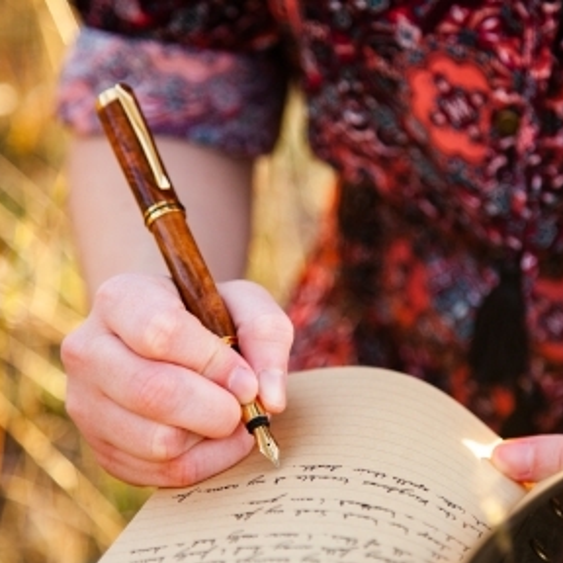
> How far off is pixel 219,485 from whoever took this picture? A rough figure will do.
486 millimeters
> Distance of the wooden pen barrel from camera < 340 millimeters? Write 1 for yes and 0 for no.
0
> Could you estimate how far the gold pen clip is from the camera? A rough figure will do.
511 millimeters
